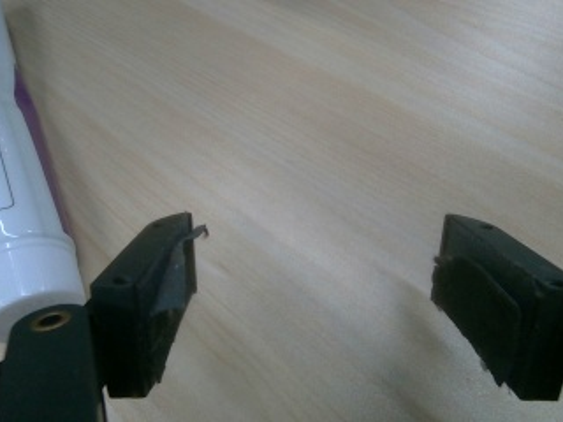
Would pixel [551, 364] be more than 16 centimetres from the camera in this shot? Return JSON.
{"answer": false}
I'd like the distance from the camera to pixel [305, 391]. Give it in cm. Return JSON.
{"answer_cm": 11.3}
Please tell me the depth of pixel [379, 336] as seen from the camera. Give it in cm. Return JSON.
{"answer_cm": 11.8}
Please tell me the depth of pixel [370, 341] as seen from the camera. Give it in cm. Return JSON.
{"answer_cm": 11.8}
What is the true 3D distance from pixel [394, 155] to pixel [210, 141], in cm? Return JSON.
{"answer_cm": 7.5}
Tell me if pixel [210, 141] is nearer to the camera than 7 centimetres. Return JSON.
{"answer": false}
